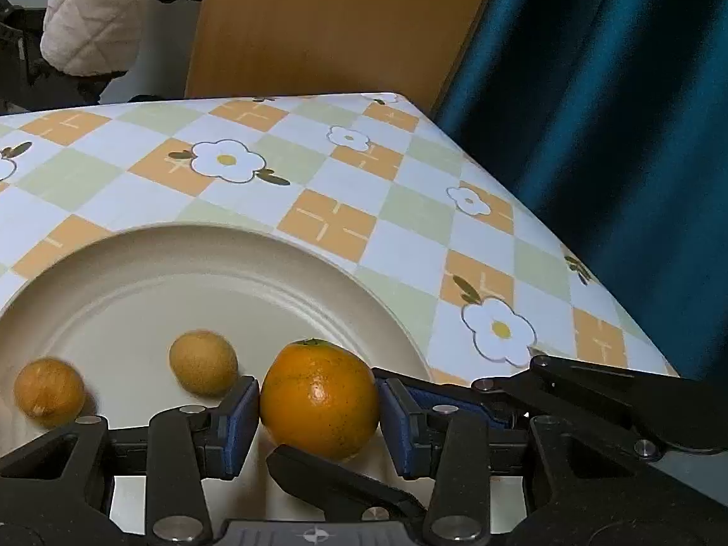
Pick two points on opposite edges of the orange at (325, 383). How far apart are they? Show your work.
Actual span ≈ 3.6 cm
Edge pixels: (305, 451), (337, 347)
Apparent span = √((337 - 305)² + (451 - 347)²) = 109 px
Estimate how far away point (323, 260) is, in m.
0.244
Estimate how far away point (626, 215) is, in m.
0.441
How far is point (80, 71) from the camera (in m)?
0.610
